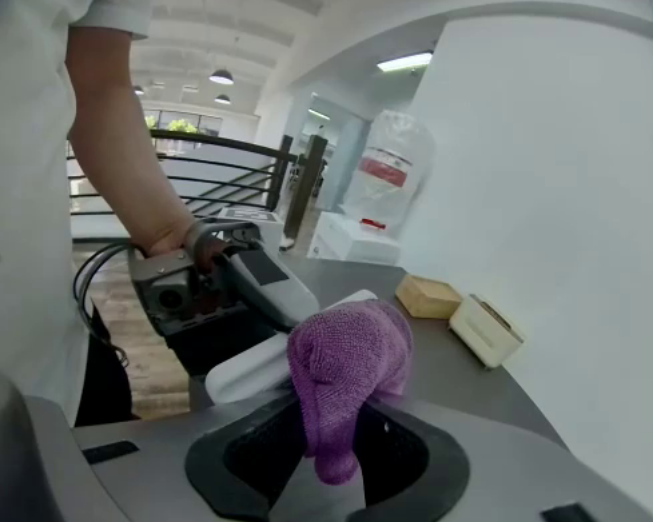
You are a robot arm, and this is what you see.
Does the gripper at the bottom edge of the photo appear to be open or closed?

The gripper appears to be open, with its dark jaws apart.

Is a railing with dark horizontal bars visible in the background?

Yes, a railing with dark horizontal bars is visible in the background.

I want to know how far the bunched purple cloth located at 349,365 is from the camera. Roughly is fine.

Depth: 0.08 metres.

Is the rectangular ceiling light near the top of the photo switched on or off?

Switched on

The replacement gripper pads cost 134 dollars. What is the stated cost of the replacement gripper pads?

134 dollars

